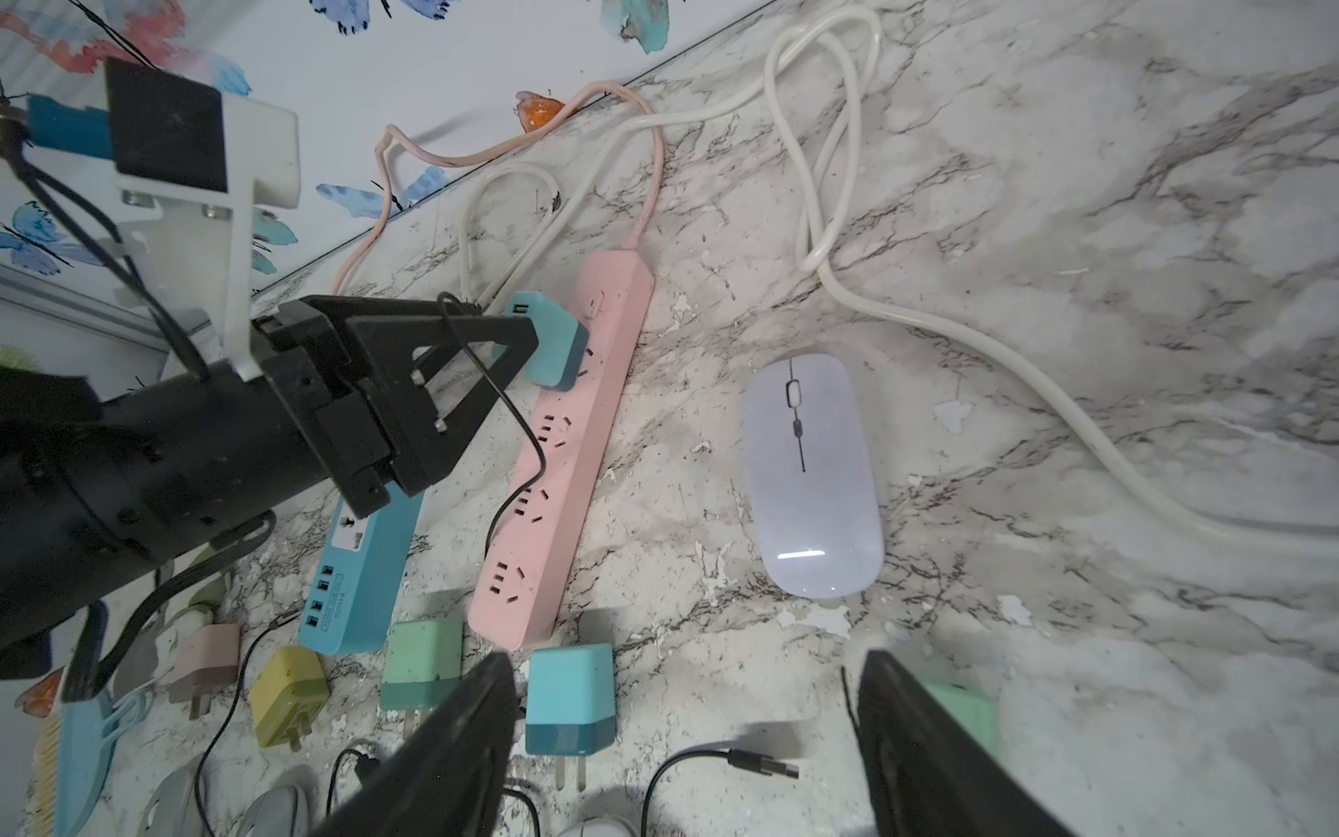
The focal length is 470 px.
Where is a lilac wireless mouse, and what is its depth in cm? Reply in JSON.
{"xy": [811, 470], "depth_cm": 21.7}
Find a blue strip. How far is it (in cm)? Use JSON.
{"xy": [362, 572], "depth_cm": 31.1}
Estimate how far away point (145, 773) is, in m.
0.39
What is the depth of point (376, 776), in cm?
6.9
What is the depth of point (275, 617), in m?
0.38
